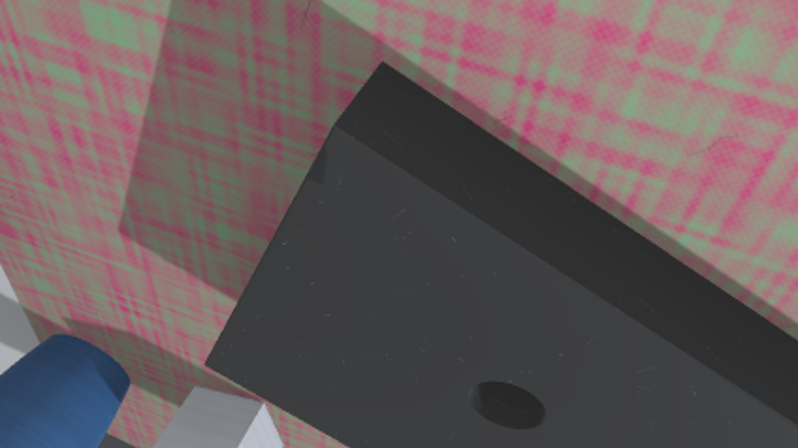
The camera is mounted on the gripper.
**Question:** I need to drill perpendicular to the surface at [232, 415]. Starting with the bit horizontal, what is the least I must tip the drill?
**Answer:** 0 deg

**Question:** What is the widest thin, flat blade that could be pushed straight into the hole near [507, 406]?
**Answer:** 2 cm

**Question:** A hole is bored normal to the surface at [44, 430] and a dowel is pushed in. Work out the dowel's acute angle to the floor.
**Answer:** 3 deg

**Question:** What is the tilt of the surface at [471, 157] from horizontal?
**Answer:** 90 deg

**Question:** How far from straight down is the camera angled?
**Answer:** 48 deg

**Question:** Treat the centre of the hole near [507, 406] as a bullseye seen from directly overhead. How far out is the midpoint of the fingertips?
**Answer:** 3 cm

